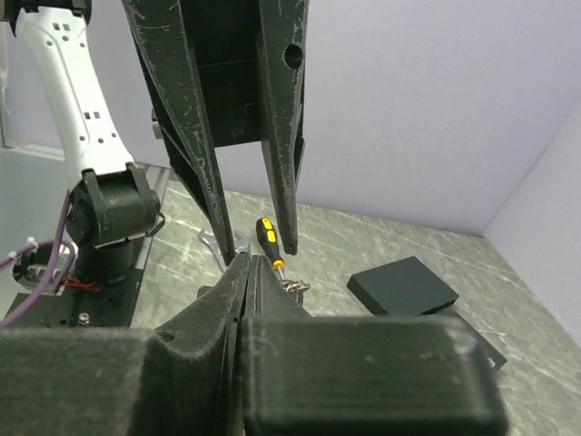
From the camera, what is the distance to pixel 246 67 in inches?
7.08

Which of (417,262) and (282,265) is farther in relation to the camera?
(417,262)

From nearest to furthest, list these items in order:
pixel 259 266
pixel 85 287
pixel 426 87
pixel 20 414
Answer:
pixel 20 414 < pixel 259 266 < pixel 85 287 < pixel 426 87

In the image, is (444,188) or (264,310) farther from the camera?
(444,188)

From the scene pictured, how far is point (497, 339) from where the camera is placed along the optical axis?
624 mm

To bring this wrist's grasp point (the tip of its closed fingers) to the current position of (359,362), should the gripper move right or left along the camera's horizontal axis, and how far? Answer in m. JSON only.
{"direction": "right", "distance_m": 0.020}

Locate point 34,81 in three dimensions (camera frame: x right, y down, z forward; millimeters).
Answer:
(-416, -222, 611)

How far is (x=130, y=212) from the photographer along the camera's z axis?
1.321 ft

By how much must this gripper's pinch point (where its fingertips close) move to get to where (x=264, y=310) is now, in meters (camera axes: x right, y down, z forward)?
(0.008, 0.003, -0.059)

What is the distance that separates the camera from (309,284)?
0.592 meters

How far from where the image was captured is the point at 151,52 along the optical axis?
0.146 meters

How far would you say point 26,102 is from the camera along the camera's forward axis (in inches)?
24.58

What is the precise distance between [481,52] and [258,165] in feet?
1.423

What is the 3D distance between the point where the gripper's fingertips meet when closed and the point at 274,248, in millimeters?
464

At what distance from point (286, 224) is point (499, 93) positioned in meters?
0.726

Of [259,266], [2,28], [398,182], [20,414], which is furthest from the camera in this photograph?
[398,182]

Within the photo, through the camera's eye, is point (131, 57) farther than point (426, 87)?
No

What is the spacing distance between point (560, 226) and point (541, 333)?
0.211 m

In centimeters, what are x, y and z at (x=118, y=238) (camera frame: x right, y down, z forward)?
(-18.3, 2.2, 40.7)

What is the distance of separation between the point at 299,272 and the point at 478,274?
0.379 m

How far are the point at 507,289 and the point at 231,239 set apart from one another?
738 mm

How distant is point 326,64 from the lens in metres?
0.657

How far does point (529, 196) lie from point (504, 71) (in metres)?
0.268

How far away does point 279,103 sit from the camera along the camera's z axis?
15.8 centimetres

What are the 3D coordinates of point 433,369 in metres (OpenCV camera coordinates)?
(0.011, 0.012, 0.032)

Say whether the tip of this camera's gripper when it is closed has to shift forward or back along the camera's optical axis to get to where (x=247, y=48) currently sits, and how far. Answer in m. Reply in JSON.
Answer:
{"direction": "forward", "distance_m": 0.025}

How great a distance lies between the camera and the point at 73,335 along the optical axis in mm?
33
